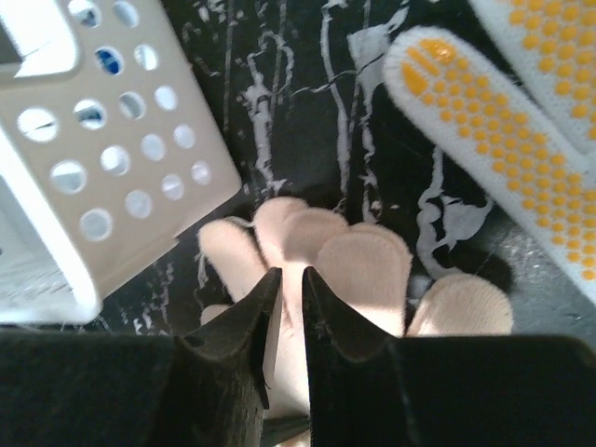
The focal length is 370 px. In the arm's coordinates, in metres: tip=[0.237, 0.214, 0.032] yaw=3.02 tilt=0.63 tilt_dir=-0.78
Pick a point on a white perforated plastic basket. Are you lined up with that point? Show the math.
White perforated plastic basket: pixel (115, 157)
Where the gripper would land, going straight down: (300, 268)
Error right in the picture ≈ -0.038 m
Error up in the picture ≈ 0.054 m
Picture right, in the arm's axes = (cos(yaw), sin(yaw)) = (cos(3.02), sin(3.02)) = (-0.993, 0.121)
Picture up, in the arm's axes = (-sin(yaw), cos(yaw)) = (-0.121, -0.993)
Move = error right · picture right + error up · picture up = -0.038 · (-0.993, 0.121) + 0.054 · (-0.121, -0.993) = (0.031, -0.058) m
New position = tip + move = (0.237, 0.214) + (0.031, -0.058) = (0.268, 0.156) m
Distance to move = √(0.031² + (-0.058)²) = 0.066 m
Lined up (within 0.02 m)? 0.066 ≥ 0.02, so no
